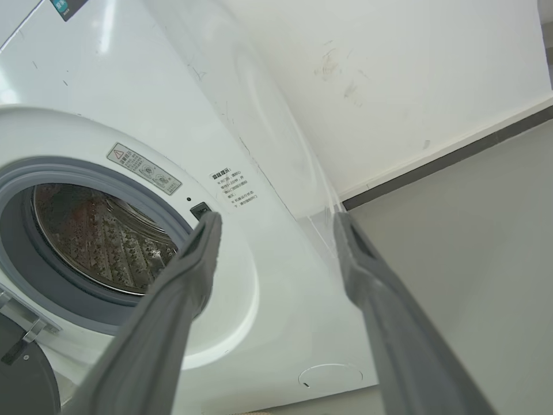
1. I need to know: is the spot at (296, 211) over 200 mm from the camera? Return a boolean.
True
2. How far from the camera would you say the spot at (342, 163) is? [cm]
92.3 cm.
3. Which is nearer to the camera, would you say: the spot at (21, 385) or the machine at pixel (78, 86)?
The machine at pixel (78, 86) is closer to the camera.
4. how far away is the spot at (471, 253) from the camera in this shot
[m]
0.644 m from the camera.
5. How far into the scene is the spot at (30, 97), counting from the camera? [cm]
Roughly 26.4 cm from the viewpoint.
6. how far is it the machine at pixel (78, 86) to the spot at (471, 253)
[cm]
77.0 cm
